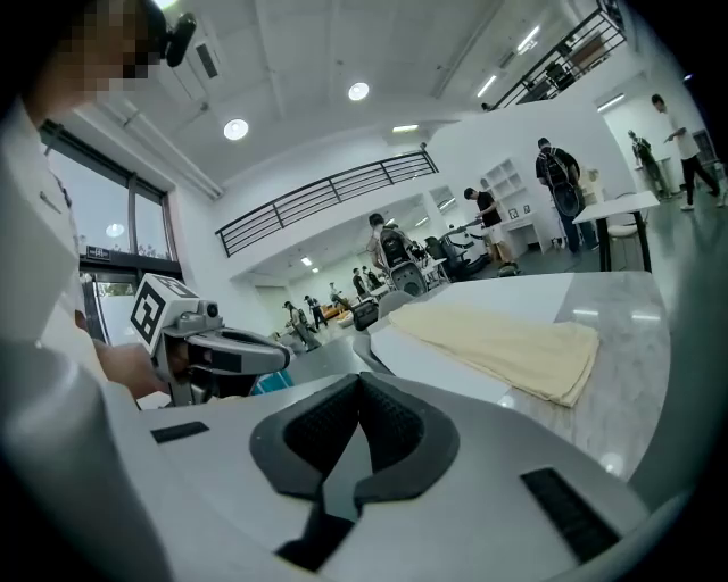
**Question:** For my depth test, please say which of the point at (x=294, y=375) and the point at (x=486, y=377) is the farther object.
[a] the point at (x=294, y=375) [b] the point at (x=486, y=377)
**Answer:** [a]

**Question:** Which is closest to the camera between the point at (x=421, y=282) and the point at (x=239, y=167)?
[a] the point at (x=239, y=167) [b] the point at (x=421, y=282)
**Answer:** [b]

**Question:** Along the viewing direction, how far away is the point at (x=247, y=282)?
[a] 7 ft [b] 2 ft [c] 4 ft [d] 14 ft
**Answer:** [d]

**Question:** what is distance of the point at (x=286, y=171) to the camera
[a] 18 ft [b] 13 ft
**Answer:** [b]

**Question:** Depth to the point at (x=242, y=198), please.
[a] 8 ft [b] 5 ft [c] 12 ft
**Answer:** [c]

